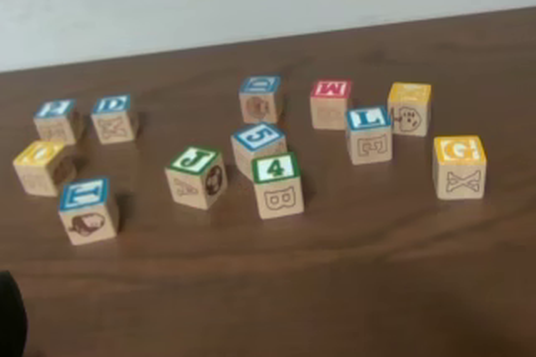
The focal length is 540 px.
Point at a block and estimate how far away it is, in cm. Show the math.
Location: (460, 160)
Edges: (459, 137), (459, 199)
Size in the image = 199 - 137 = 62 px
True size: about 4.1 cm
Distance from the camera = focal length * true size / size in the image = 540 * 4.1 / 62 = 35.7 cm
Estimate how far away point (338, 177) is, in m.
0.39
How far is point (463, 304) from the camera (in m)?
0.29
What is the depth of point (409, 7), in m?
0.62
